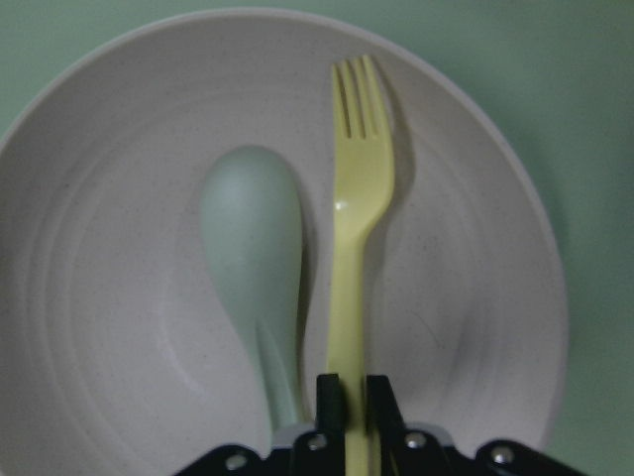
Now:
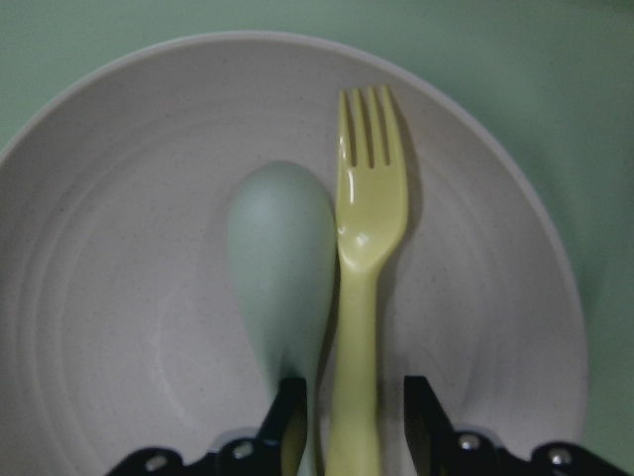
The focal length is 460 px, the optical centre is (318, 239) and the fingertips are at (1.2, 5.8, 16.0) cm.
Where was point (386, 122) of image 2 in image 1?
[372, 93]
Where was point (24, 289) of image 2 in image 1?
[33, 263]
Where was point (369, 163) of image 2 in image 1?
[362, 134]
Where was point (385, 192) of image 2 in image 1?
[374, 162]
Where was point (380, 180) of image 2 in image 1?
[370, 151]
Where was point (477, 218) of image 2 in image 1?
[466, 188]
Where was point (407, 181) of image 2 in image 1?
[393, 151]
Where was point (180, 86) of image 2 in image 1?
[180, 63]
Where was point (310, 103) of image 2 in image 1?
[304, 78]
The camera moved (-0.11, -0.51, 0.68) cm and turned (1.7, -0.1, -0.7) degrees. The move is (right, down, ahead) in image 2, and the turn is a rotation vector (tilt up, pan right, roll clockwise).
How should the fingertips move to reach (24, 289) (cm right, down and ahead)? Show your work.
In image 1: (33, 263)
Lens distortion: small
Without the rotation = (33, 263) rotated by (-1.7, 0.1, 0.7) degrees = (33, 273)
Disparity in y = 273 - 289 = -16 px
Pixels from centre = 273 - 239 = 34 px
Depth = (focal length * move down - pixels from centre * move ahead) / disparity = (460 * (-0.51) - 34 * 0.68) / (-16) = (-234.6 - 23.12) / (-16) = -257.72 / (-16) = 16.1 cm
Right of the camera = (x - centre x) * depth / focal length = (24 - 318) * 16.1 / 460 = -10.3 cm
Down from the camera = (y - centre y) * depth / focal length = (289 - 239) * 16.1 / 460 = 1.8 cm
Offset = (right, down, depth) - fingertips = (-10.3, 1.8, 16.1) - (1.2, 5.8, 16.0) = (-11.5, -4.0, 0.1) cm
Between the fingers? no
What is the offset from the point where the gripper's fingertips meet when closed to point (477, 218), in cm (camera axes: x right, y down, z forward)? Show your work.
In image 1: (466, 188)
Lens distortion: small
Without the rotation = (466, 188) rotated by (-1.7, 0.1, 0.7) degrees = (467, 204)
Disparity in y = 204 - 218 = -14 px
Pixels from centre = 204 - 239 = -35 px
Depth = (focal length * move down - pixels from centre * move ahead) / disparity = (460 * (-0.51) - (-35) * 0.68) / (-14) = (-234.6 - (-23.8)) / (-14) = -210.8 / (-14) = 15.1 cm
Right of the camera = (x - centre x) * depth / focal length = (477 - 318) * 15.1 / 460 = 5.2 cm
Down from the camera = (y - centre y) * depth / focal length = (218 - 239) * 15.1 / 460 = -0.7 cm
Offset = (right, down, depth) - fingertips = (5.2, -0.7, 15.1) - (1.2, 5.8, 16.0) = (4.0, -6.5, -0.9) cm
Between the fingers? no
